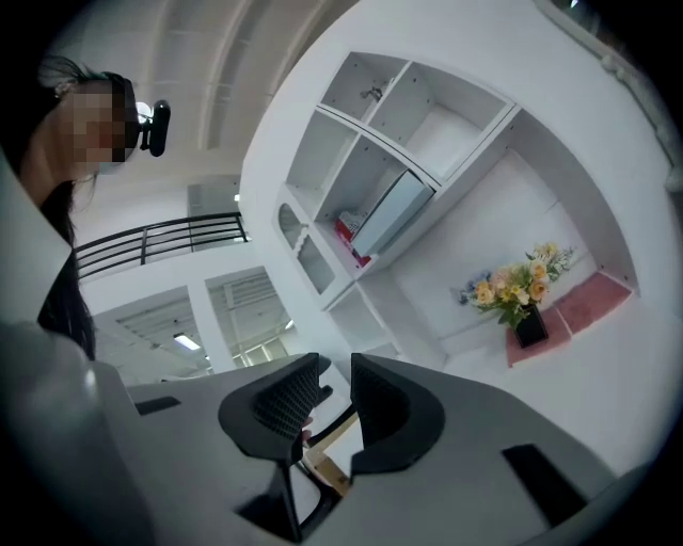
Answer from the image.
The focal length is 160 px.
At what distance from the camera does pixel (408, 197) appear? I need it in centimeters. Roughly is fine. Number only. 32
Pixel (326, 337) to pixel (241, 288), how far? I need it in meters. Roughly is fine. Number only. 1.71
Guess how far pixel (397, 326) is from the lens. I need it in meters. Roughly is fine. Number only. 0.57
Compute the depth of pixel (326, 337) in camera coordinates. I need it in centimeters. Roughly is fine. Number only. 141
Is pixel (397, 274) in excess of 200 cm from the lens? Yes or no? no
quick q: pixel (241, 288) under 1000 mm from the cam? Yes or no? no
